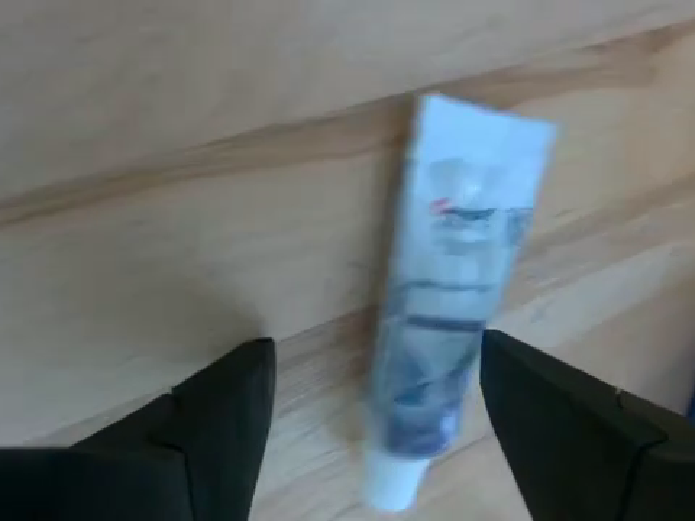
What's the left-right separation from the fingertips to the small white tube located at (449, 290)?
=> Right by 1.5 centimetres
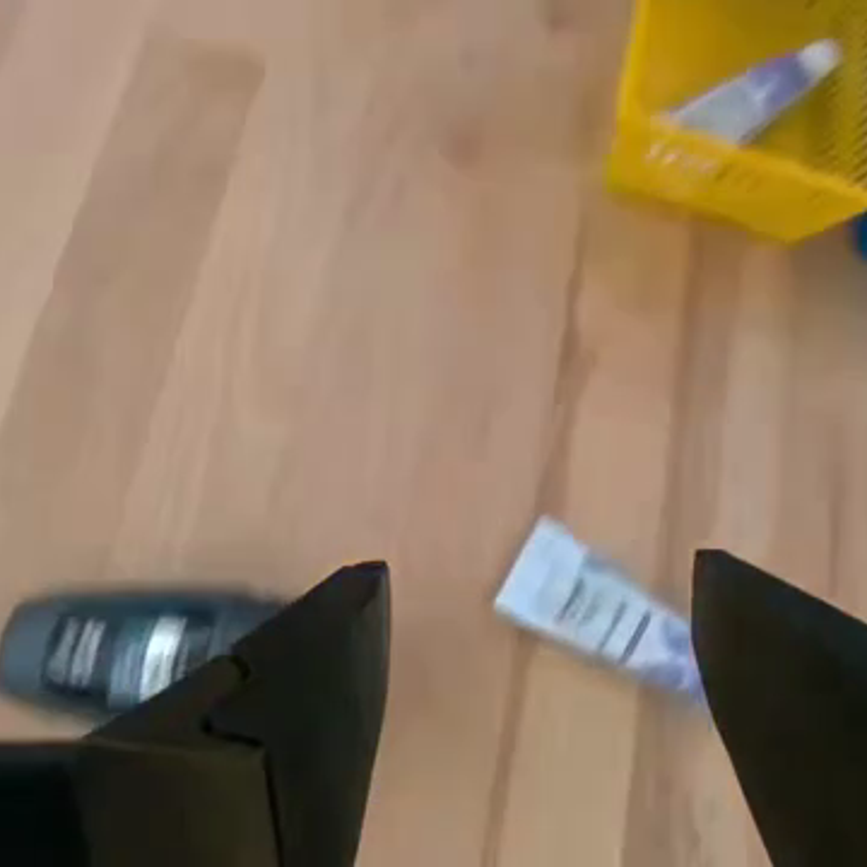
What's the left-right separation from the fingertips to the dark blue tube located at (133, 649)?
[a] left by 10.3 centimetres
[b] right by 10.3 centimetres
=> a
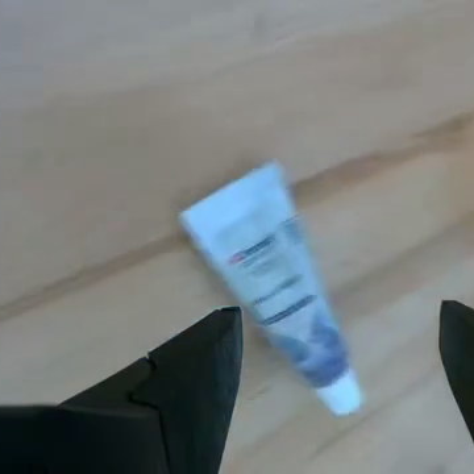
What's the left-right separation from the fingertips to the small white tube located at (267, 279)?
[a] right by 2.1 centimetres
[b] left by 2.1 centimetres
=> b
